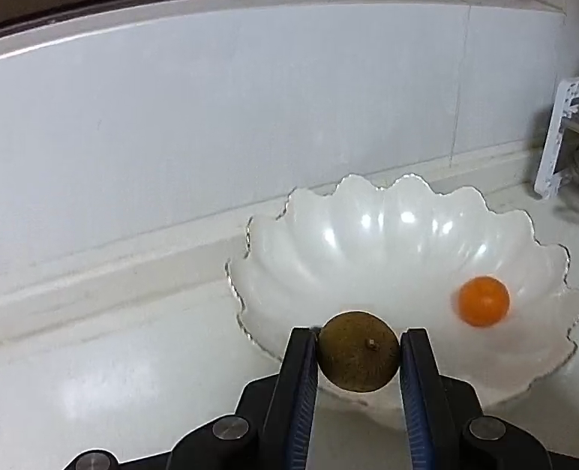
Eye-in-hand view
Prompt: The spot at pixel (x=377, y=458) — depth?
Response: about 28.8 centimeters

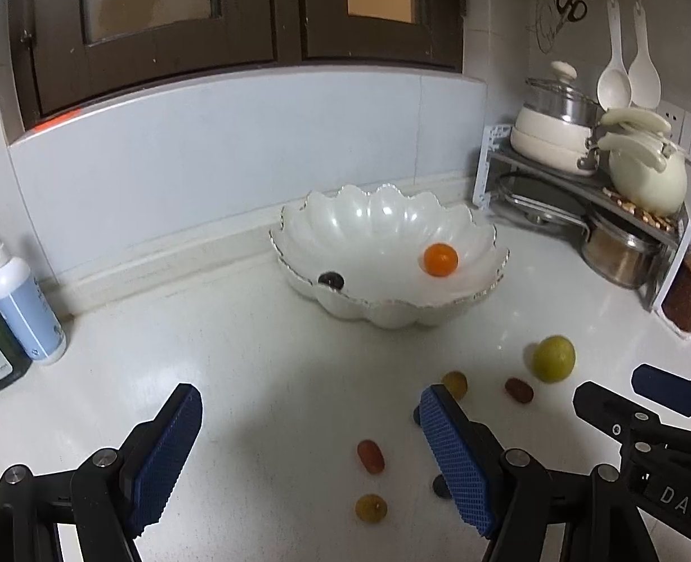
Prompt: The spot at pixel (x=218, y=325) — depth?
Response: about 36.9 centimeters

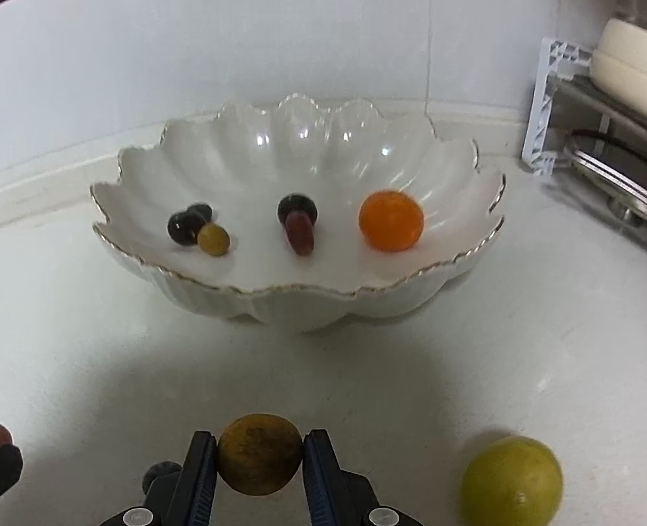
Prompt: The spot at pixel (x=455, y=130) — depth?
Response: about 43.6 centimeters

